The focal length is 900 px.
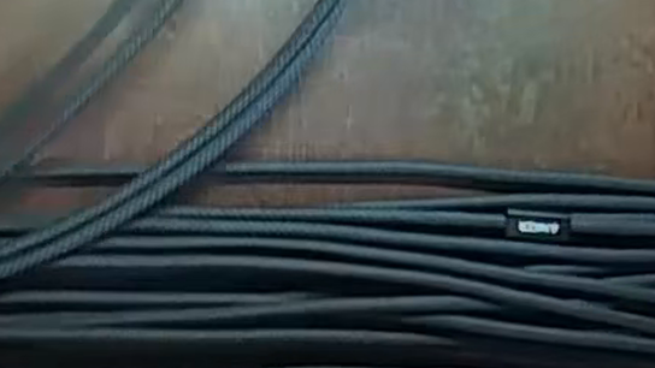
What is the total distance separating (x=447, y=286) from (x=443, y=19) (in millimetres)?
76

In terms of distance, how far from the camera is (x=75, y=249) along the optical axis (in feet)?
0.779

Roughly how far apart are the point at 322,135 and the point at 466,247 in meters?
0.051

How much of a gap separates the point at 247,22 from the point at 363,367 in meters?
0.104

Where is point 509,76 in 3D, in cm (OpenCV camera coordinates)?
(5.4, -3.2, 26.8)

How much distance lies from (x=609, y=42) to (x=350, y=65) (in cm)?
7.9

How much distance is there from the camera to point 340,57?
0.845ft

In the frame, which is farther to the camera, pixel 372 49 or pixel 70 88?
pixel 372 49

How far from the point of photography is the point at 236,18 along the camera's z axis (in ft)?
0.825

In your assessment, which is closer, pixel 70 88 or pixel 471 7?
pixel 70 88

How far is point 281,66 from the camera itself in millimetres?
238

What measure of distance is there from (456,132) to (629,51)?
0.191 feet

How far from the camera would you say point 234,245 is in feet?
0.822

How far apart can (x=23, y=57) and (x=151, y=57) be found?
35mm

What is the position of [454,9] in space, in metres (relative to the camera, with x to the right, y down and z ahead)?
(0.037, -0.051, 0.261)

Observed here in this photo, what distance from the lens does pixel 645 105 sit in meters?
0.277

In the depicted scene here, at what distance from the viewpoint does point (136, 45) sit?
225mm

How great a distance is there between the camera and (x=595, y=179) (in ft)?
0.896

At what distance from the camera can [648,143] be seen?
0.914ft

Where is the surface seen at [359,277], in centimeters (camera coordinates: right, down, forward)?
(0.9, 2.6, 25.6)
